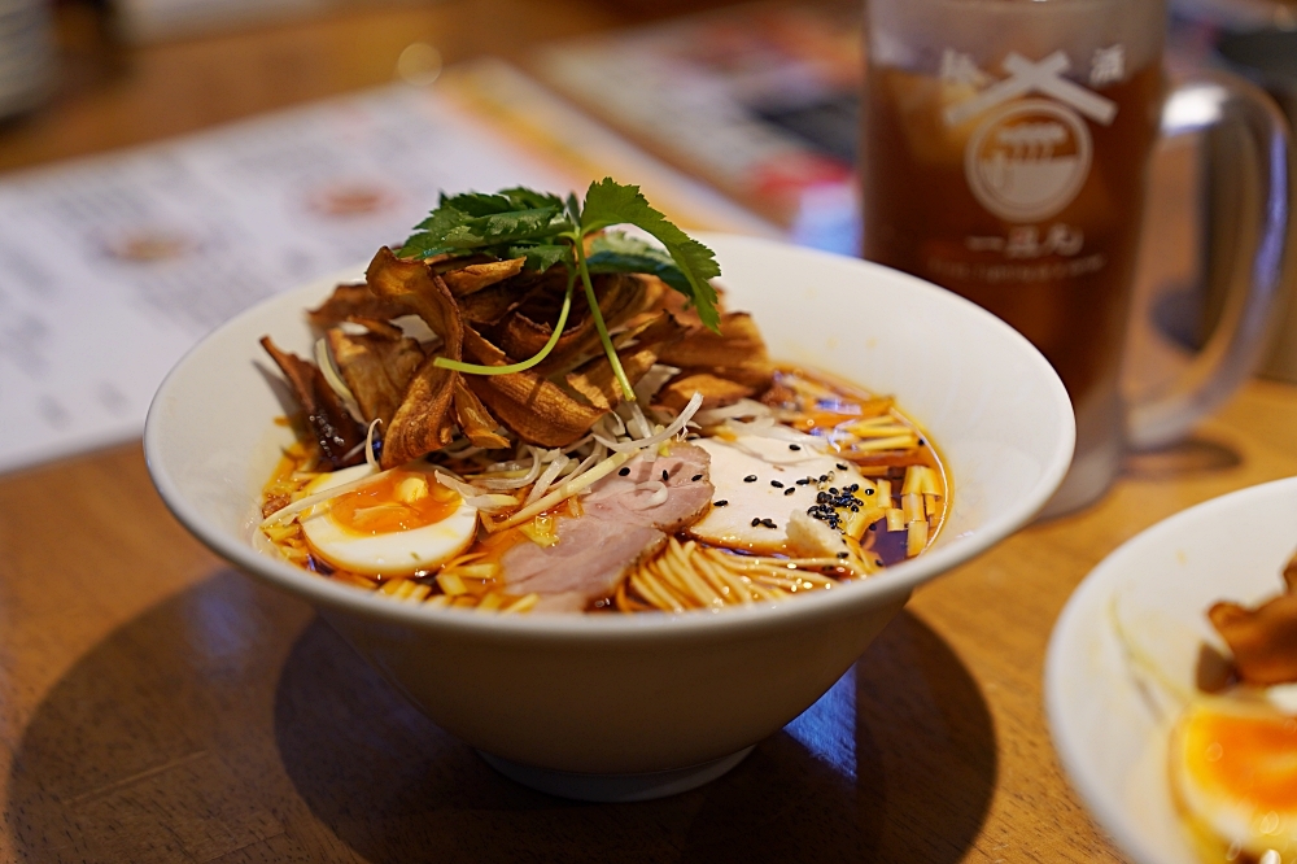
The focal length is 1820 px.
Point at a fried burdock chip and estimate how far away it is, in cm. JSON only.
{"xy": [429, 379], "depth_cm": 43.3}
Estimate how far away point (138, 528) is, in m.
0.53
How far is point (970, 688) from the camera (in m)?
0.45
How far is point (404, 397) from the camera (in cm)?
44.0
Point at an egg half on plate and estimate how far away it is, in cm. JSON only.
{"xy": [388, 523], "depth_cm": 42.2}
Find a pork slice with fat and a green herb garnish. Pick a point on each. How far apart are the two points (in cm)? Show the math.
Pork slice with fat: at (611, 532), depth ~ 41.4 cm
Green herb garnish: at (566, 248), depth ~ 43.4 cm
Offset in the image plane ~ 6.8 cm
Depth offset = 43.4 - 41.4 = 2.0 cm
Straight-line distance = sqrt(offset in the image plane**2 + depth offset**2) = sqrt(6.8**2 + 2.0**2) = 7.1 cm
